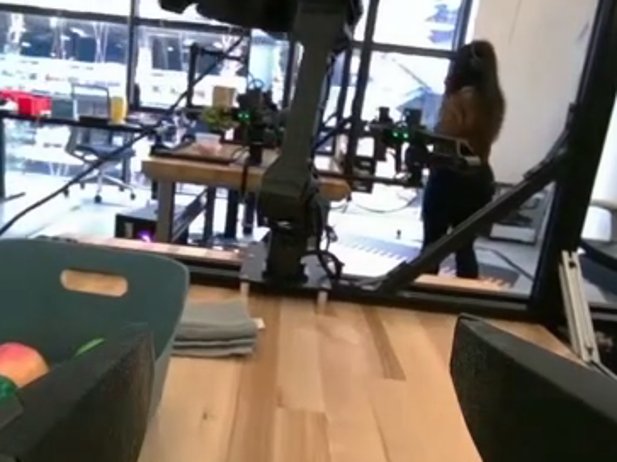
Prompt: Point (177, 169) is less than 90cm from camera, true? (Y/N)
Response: N

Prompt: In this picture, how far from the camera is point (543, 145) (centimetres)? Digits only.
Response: 393.1

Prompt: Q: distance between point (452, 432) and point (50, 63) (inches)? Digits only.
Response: 160.1

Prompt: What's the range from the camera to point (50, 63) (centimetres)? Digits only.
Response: 377.0

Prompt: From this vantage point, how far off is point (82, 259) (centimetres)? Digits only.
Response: 46.8

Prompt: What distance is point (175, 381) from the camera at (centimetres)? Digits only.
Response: 49.6

